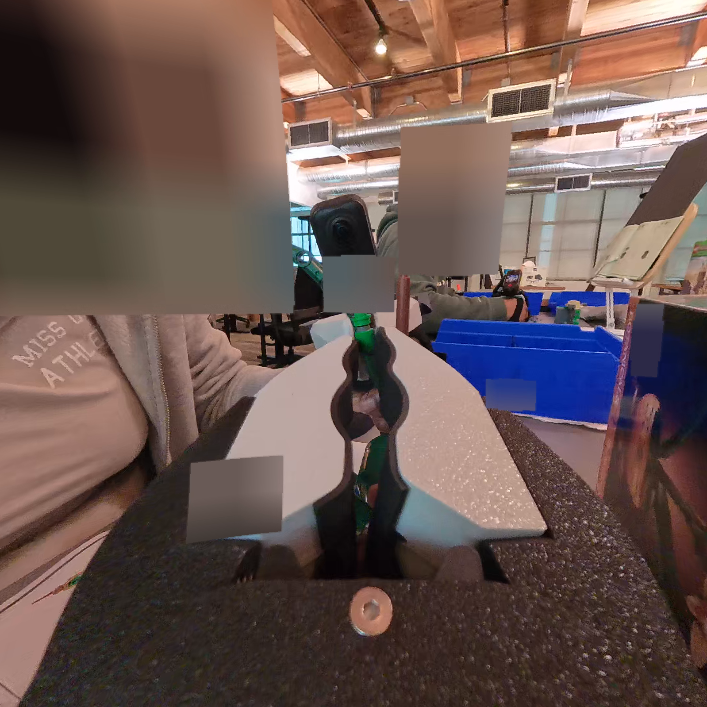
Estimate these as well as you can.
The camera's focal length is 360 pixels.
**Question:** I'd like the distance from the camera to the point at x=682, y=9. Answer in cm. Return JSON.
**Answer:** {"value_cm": 349.0}

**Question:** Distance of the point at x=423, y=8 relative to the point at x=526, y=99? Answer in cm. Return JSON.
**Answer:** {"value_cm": 155.3}

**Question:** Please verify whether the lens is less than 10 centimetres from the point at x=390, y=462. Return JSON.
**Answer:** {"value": true}

